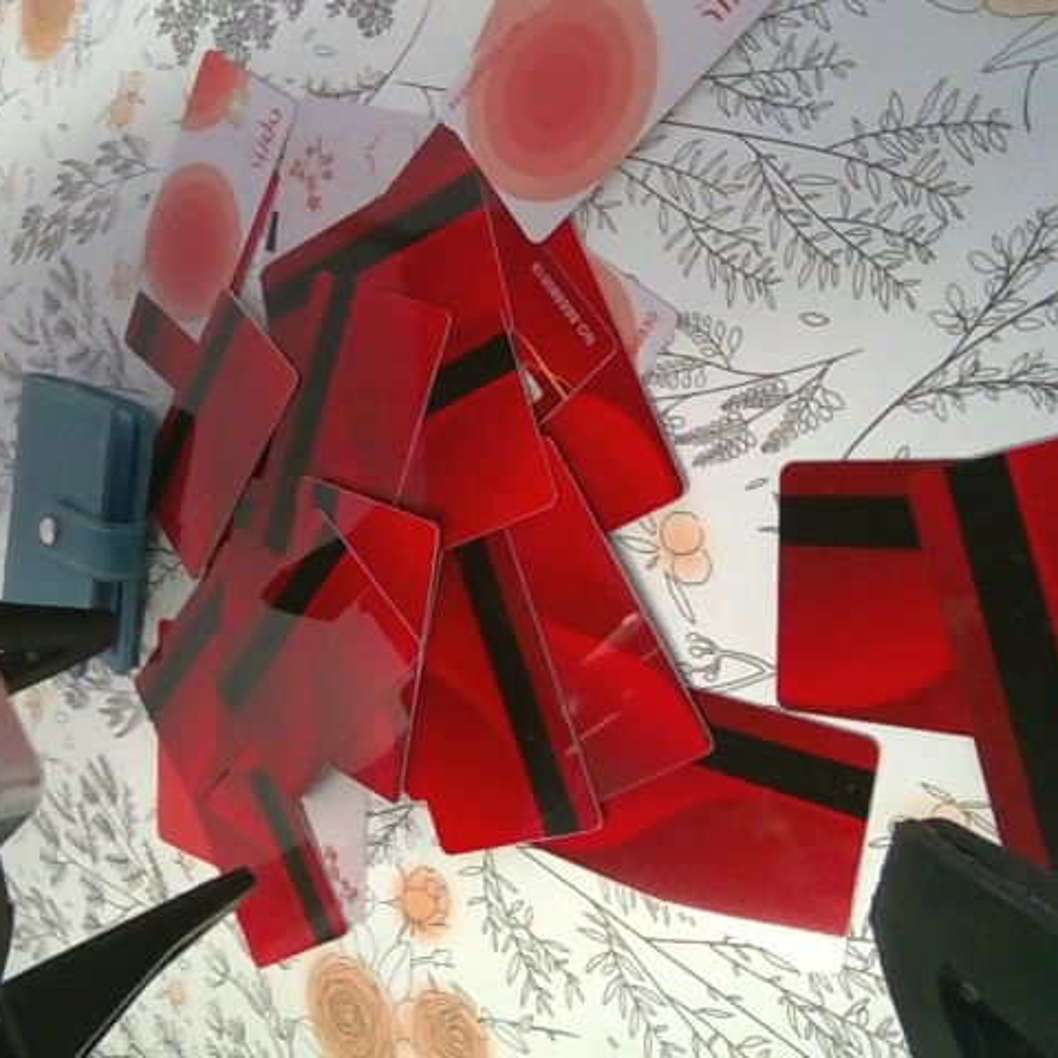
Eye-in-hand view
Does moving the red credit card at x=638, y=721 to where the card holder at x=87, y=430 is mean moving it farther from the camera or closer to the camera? farther
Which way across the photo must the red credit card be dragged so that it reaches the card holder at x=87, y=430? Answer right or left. left
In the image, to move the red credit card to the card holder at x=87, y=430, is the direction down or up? up
